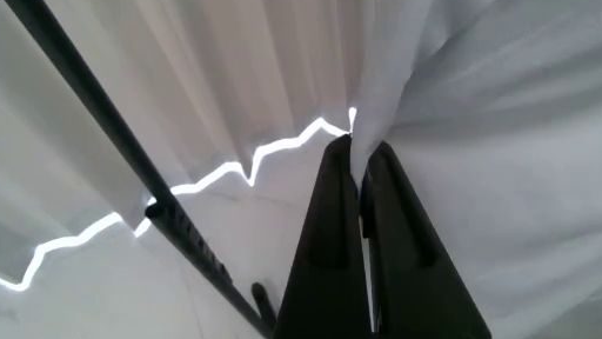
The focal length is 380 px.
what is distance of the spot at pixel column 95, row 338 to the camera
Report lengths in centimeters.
around 114.4 centimeters
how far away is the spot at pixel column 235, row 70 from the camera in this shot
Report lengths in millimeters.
around 1191 millimeters
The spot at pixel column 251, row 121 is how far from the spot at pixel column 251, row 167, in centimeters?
around 17.3 centimeters
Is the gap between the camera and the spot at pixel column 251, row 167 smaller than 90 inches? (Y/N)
Y
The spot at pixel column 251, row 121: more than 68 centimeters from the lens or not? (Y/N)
Y
